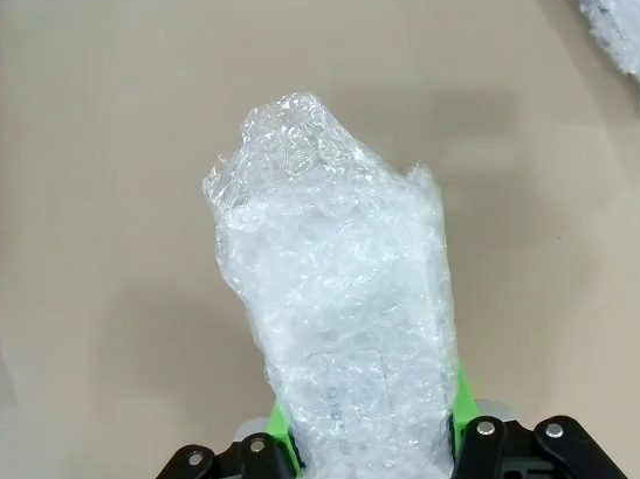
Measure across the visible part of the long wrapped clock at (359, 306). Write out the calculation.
True size ~ 5.4 cm
Edges: (252, 328), (450, 289)
Size in pixels = sqrt((450 - 252)**2 + (328 - 289)**2) = 202 px
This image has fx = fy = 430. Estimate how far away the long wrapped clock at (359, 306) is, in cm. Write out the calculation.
Depth = focal length * true size / size in pixels = 430 * 5.4 / 202 = 11.5 cm
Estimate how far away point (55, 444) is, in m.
0.22
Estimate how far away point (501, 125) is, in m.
0.17
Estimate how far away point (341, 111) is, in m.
0.17
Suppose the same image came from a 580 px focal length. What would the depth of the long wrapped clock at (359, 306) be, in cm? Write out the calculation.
Depth = focal length * true size / size in pixels = 580 * 5.4 / 202 = 15.5 cm
